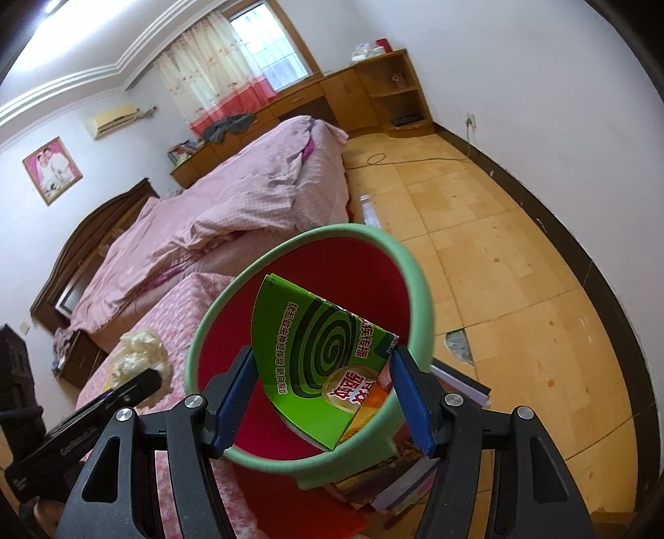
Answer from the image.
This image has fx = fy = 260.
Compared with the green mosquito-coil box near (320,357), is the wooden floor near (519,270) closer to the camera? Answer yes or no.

no

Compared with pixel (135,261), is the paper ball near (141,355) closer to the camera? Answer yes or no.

yes

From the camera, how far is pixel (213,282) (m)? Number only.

0.488

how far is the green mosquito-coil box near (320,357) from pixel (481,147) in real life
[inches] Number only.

60.1

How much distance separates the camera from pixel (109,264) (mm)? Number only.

1545

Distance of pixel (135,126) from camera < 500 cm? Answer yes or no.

yes

